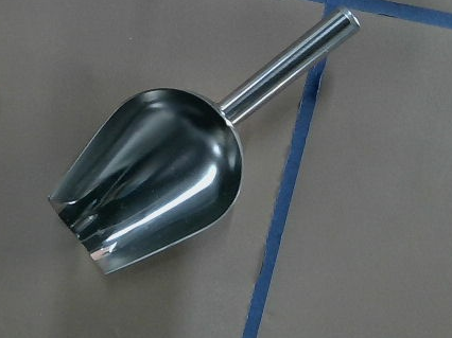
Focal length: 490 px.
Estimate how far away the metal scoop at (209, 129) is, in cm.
32.9
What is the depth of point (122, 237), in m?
0.34
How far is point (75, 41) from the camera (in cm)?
36.2
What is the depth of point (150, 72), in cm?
35.6
